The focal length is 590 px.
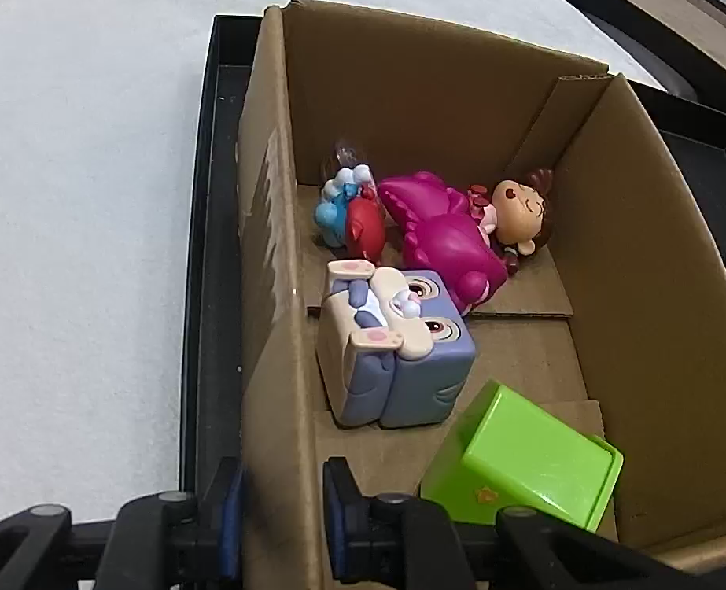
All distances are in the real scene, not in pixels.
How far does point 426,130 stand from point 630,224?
9.6 centimetres

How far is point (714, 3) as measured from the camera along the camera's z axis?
0.74 metres

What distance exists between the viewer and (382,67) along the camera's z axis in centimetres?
22.2

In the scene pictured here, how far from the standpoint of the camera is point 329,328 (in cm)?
19.3

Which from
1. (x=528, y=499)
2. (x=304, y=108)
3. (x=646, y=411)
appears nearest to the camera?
(x=528, y=499)

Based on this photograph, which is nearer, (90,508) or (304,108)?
(90,508)

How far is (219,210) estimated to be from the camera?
9.93 inches

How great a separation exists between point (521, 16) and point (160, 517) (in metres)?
0.49

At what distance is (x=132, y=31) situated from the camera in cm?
32.8

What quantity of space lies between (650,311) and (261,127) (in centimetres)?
15.9

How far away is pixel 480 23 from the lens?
423mm

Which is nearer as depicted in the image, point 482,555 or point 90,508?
point 482,555

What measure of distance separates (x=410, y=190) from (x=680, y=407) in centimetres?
13.6

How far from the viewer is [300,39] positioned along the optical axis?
20.5 cm

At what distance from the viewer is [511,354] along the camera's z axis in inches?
9.68

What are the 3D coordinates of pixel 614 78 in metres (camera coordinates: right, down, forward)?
(0.112, -0.095, 0.229)

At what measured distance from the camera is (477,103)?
24.1cm

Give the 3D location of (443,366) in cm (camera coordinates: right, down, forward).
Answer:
(2.6, 2.3, 18.8)

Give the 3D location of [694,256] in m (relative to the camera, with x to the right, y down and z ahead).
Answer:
(0.121, -0.015, 0.189)

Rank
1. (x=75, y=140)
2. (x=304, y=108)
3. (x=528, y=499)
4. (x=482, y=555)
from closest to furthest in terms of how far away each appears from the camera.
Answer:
(x=482, y=555), (x=528, y=499), (x=304, y=108), (x=75, y=140)

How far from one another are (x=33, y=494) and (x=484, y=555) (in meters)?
0.16

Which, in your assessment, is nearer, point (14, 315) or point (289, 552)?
point (289, 552)

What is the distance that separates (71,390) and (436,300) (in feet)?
0.45
